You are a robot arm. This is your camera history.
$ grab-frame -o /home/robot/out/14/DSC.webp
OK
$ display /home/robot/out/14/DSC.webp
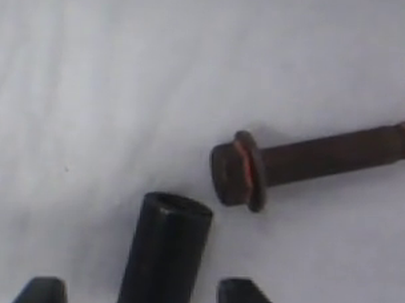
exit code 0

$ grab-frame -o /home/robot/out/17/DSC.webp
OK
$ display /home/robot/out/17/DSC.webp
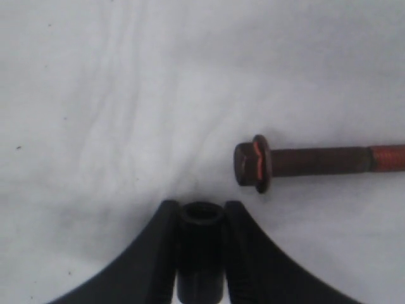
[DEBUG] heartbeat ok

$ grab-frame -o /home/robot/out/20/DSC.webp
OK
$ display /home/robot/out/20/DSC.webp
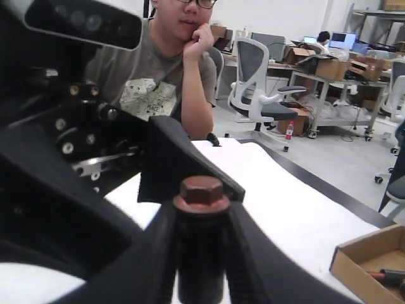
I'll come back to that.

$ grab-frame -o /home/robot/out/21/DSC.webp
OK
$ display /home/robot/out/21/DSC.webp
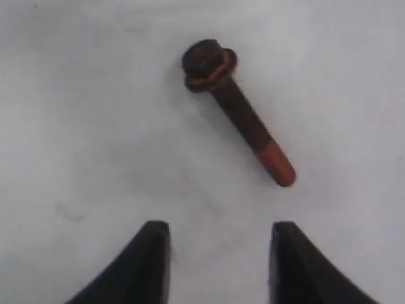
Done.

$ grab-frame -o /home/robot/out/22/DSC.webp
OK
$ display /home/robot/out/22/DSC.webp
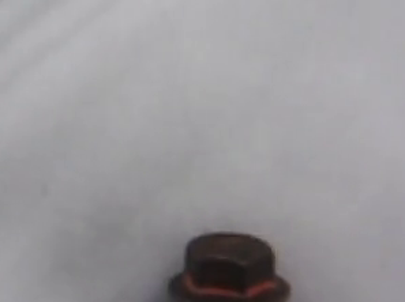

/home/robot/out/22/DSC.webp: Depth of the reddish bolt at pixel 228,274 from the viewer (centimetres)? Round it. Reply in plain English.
It's 11 cm away.
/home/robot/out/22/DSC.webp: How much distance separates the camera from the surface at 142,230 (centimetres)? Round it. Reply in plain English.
12 cm or so.
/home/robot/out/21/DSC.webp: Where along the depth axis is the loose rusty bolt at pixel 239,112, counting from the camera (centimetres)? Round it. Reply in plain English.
The depth is 17 cm.
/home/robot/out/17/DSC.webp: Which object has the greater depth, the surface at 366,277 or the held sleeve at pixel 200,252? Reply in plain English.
It would be the surface at 366,277.
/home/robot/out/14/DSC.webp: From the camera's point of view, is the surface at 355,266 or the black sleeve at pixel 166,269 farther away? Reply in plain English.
It's the surface at 355,266.
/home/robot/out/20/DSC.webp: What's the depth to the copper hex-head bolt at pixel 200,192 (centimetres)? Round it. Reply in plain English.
Around 11 cm.
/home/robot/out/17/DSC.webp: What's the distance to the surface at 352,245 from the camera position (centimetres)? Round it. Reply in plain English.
Roughly 13 cm from the viewpoint.
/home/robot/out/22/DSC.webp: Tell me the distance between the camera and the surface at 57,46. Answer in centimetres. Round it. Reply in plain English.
Its depth is about 11 cm.
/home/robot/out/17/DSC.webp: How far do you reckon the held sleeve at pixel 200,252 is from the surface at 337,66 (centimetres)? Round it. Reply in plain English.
The distance is about 8 cm.
